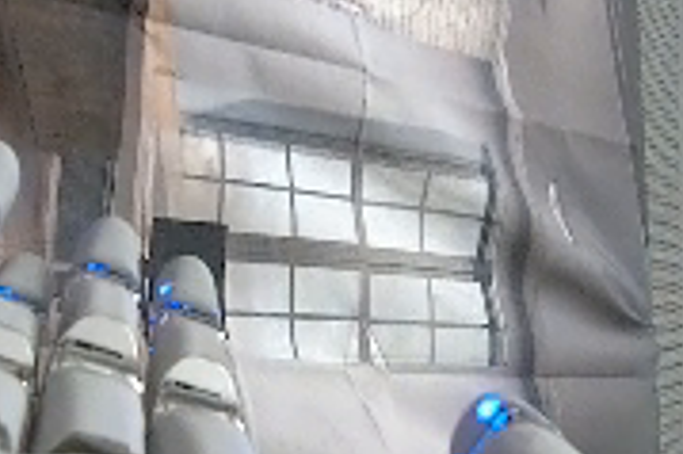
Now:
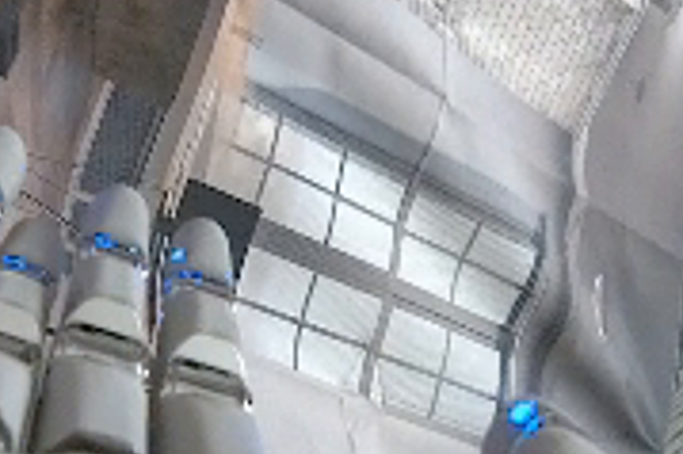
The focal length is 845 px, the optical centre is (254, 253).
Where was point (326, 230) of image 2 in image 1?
[290, 224]
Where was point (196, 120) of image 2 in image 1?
[144, 163]
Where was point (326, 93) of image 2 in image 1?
[256, 100]
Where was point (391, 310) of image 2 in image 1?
[369, 278]
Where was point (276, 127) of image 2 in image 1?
[219, 146]
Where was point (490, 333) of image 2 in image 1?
[466, 269]
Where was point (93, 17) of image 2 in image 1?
[26, 101]
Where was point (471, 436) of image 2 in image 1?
[473, 373]
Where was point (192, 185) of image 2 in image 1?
[158, 222]
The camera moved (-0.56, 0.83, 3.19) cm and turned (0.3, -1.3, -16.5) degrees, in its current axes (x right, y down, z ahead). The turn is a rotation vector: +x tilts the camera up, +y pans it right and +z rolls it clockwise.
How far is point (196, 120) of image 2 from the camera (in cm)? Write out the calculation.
In image 1: (144, 163)
Lens distortion: small, but non-square pixels can throw off triangulation
Depth by eye ≈ 53.2 cm
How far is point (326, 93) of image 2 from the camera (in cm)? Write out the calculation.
In image 1: (256, 100)
Lens distortion: small, but non-square pixels can throw off triangulation
Depth by eye ≈ 57.0 cm
